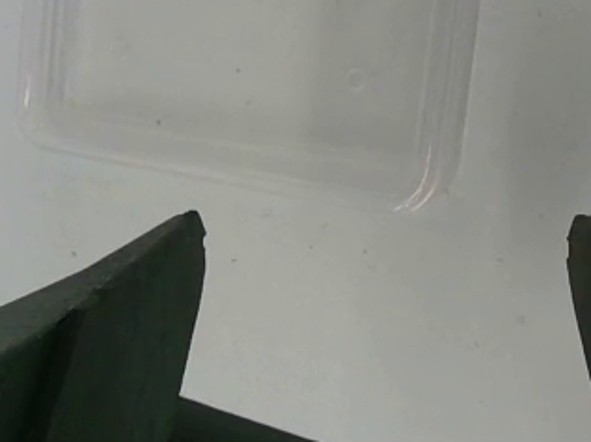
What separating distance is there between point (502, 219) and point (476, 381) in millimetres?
76

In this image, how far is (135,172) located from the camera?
41.0cm

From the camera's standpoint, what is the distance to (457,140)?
320mm

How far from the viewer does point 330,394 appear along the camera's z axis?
14.56 inches

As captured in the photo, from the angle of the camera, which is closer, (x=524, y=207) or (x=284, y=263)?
(x=524, y=207)

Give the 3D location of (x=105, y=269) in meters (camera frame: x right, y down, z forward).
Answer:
(-0.028, 0.007, 0.116)

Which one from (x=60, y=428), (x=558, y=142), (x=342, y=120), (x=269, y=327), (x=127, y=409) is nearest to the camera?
(x=60, y=428)

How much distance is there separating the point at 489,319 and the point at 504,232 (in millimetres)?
41

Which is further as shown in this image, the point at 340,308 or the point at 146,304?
the point at 340,308

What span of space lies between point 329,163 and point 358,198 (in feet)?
0.075

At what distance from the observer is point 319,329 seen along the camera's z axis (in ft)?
1.207

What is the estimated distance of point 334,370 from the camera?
367mm

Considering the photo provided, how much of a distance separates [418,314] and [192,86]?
16.4cm

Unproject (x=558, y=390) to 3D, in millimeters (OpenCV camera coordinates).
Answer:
(115, 74, 314)

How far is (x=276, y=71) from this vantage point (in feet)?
1.178

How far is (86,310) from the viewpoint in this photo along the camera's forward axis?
0.099m

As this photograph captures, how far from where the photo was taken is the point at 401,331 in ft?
1.136

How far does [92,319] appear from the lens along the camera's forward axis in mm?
99

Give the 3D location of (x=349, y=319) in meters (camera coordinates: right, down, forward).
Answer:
(0.027, 0.047, 0.359)

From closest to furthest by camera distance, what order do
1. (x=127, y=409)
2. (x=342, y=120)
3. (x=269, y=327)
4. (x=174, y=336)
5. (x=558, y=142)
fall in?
(x=127, y=409), (x=174, y=336), (x=558, y=142), (x=342, y=120), (x=269, y=327)

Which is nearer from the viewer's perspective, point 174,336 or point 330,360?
point 174,336

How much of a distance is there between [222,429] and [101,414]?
31.5 centimetres

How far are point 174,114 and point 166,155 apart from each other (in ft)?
0.073
